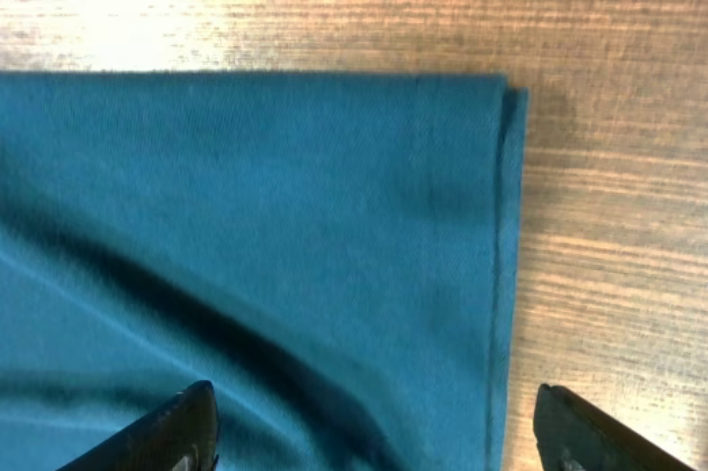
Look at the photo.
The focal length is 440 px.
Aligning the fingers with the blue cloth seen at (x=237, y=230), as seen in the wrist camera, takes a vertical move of 10 millimeters up.
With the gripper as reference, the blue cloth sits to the left.
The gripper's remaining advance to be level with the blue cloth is 72 millimeters.
